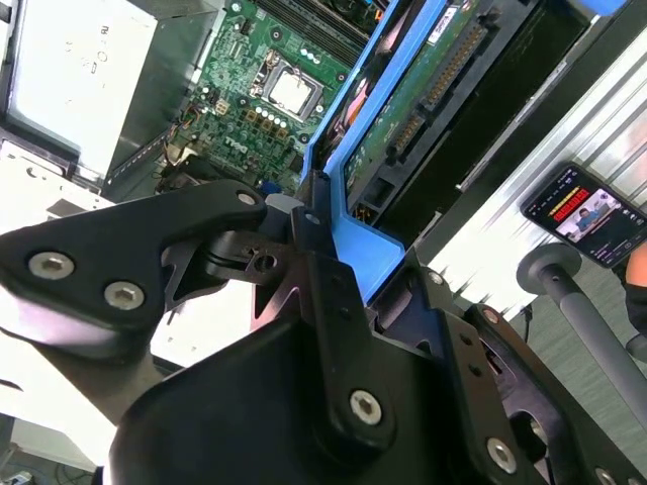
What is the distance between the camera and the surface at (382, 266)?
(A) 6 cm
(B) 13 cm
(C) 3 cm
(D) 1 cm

(B) 13 cm

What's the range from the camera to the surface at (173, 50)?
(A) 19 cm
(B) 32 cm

(B) 32 cm

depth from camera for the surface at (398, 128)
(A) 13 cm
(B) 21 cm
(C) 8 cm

(A) 13 cm

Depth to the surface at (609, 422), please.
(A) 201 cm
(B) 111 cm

(A) 201 cm

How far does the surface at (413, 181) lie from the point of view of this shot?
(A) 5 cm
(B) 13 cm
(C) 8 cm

(B) 13 cm

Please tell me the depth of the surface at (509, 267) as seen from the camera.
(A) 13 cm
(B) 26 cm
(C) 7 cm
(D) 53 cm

(D) 53 cm

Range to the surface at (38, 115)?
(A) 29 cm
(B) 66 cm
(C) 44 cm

(A) 29 cm

